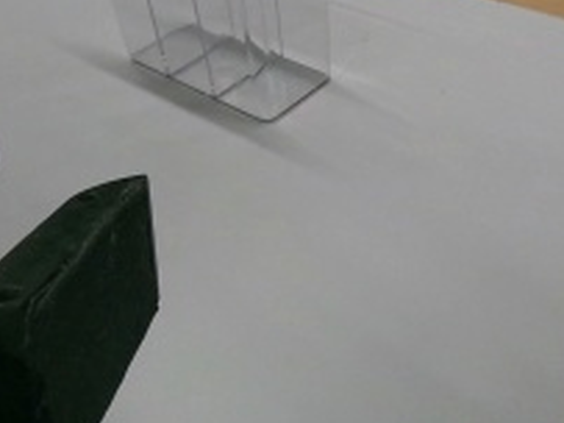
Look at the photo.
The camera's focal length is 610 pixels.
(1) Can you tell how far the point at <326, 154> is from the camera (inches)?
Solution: Estimated at 12.2 inches.
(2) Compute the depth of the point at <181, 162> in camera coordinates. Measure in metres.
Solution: It's 0.316 metres away.
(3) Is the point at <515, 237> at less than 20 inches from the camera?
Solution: Yes.
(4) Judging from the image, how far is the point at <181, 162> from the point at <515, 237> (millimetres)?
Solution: Roughly 168 millimetres.
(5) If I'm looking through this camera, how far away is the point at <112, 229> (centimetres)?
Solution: The camera is 8.4 centimetres from the point at <112, 229>.
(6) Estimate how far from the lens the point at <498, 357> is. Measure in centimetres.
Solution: I'd estimate 21.9 centimetres.
